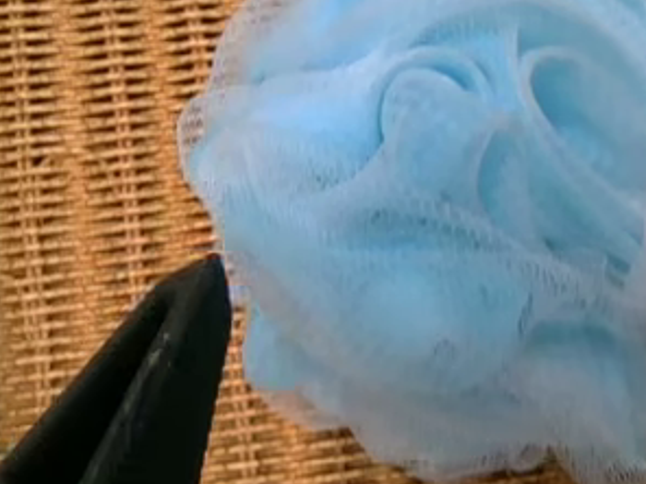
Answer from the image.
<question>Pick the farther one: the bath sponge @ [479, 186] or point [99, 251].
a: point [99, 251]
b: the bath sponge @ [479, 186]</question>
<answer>a</answer>
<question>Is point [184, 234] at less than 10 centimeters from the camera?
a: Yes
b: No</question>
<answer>b</answer>
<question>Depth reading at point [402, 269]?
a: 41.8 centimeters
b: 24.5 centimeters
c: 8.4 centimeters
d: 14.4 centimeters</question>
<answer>d</answer>
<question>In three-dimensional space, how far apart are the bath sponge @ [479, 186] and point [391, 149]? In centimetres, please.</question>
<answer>1.9 centimeters.</answer>
